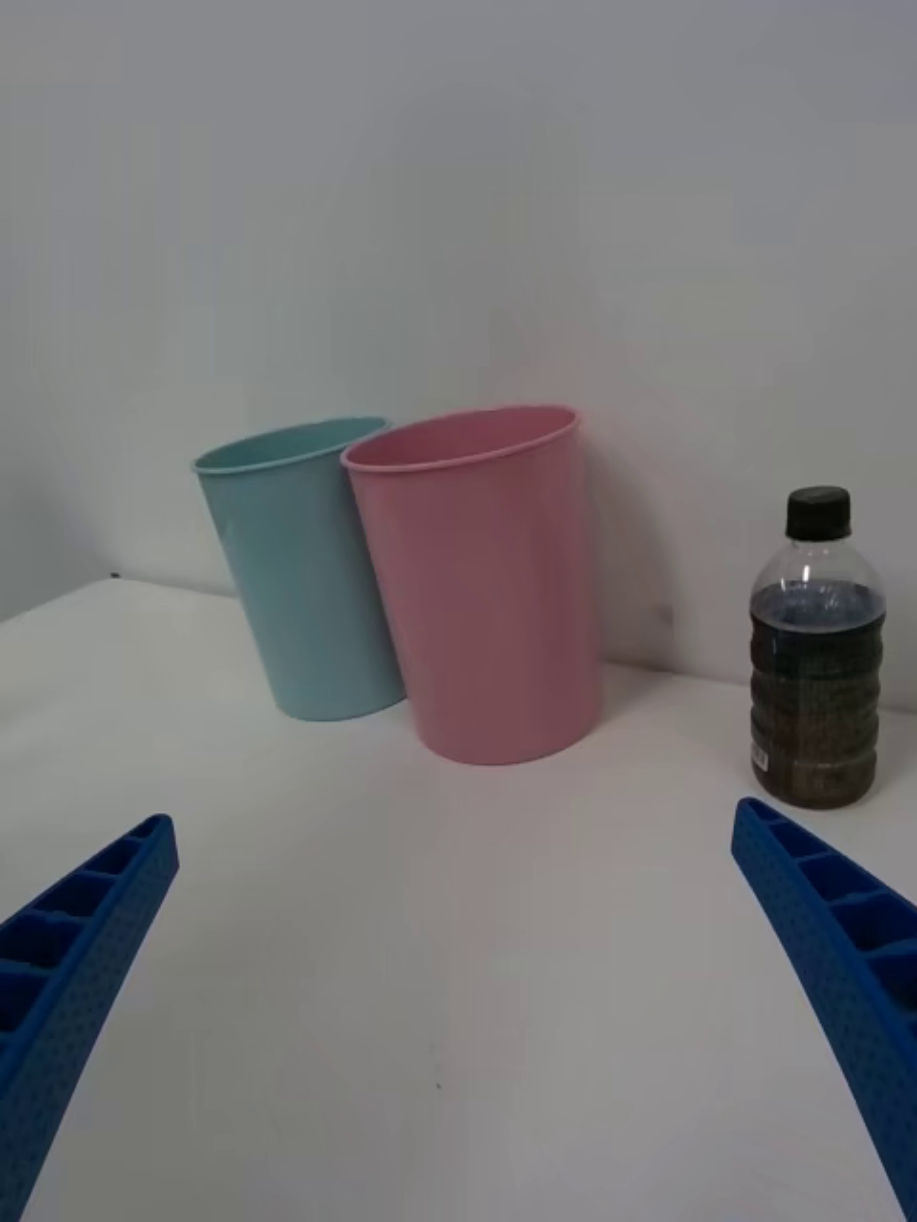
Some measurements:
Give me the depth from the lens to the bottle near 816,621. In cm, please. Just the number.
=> 39.2
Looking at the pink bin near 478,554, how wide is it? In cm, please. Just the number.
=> 14.5
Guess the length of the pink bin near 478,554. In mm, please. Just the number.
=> 269
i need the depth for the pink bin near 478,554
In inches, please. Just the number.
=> 18.7
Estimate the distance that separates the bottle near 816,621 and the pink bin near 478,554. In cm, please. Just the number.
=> 19.8
